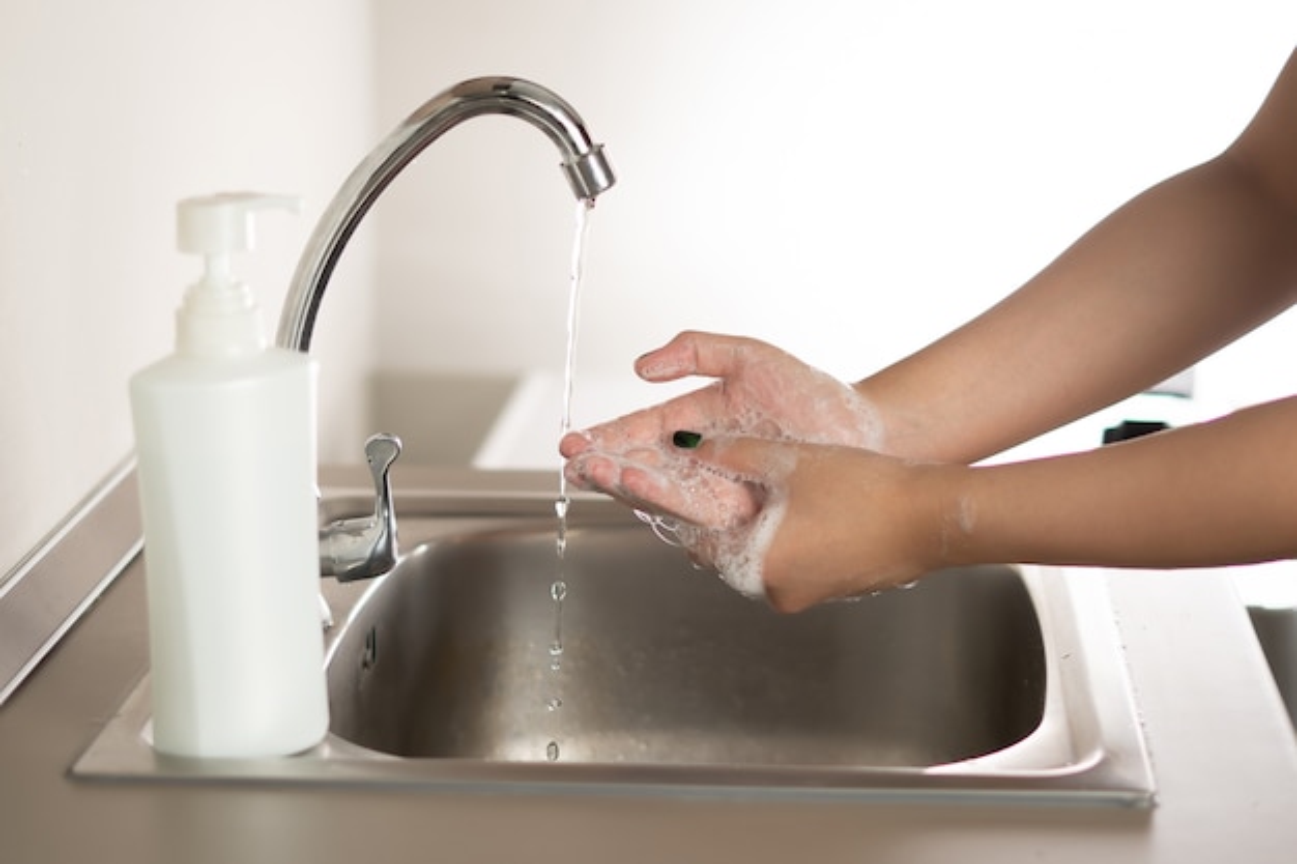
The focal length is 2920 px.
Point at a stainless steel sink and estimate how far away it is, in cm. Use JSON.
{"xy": [688, 676], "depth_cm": 147.5}
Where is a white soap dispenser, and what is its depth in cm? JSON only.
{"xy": [231, 512], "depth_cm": 110.7}
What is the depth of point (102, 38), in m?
1.398
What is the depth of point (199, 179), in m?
1.584
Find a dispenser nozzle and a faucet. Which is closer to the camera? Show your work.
Dispenser nozzle: at (224, 224), depth ~ 109.1 cm
Faucet: at (342, 222), depth ~ 128.8 cm
Compare the depths: 109.1 < 128.8
Answer: dispenser nozzle
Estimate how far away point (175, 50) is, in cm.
153.4
